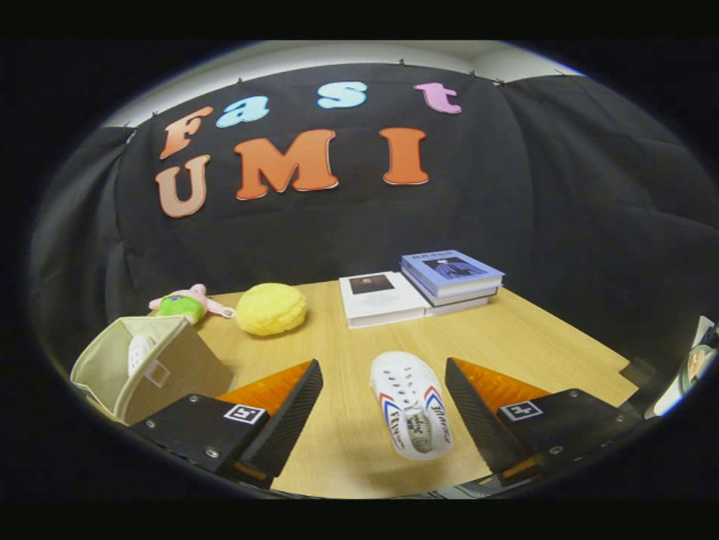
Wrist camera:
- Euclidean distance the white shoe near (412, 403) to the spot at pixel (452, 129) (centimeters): 101.8
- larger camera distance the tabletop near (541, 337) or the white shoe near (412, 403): tabletop
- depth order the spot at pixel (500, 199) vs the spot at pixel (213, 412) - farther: spot at pixel (500, 199)
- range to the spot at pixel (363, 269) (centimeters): 89.0
